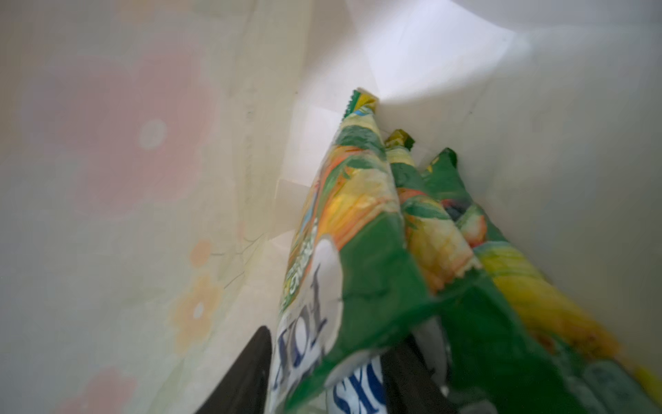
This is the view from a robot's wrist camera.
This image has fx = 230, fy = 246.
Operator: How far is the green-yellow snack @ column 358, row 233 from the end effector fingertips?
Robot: 4.9 centimetres
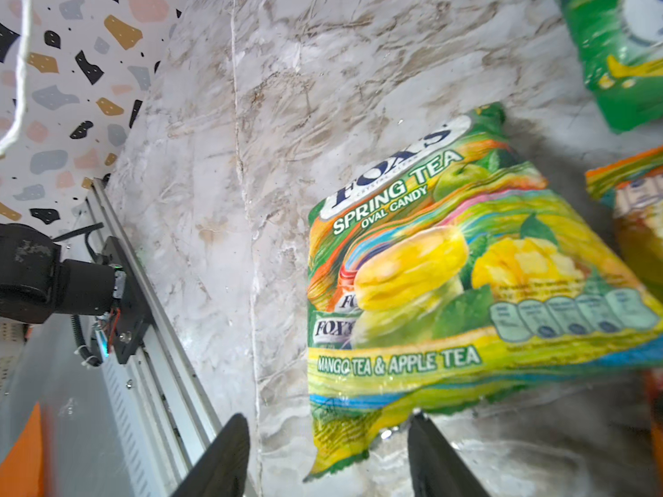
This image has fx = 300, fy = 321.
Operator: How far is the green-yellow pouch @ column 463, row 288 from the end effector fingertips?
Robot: 6.3 centimetres
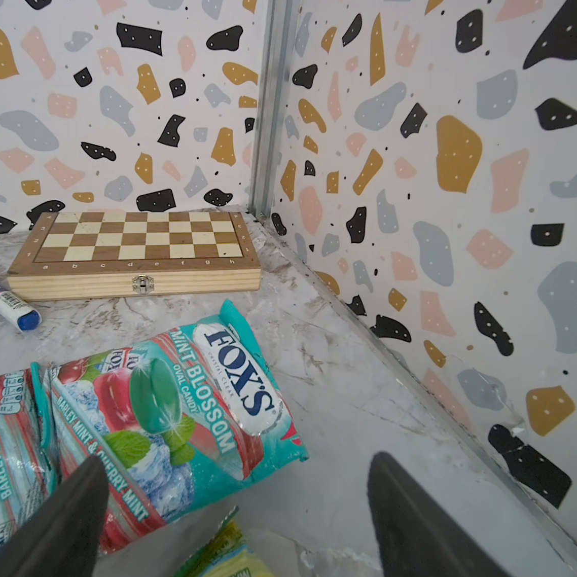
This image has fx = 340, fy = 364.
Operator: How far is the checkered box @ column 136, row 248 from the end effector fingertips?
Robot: 30.0 centimetres
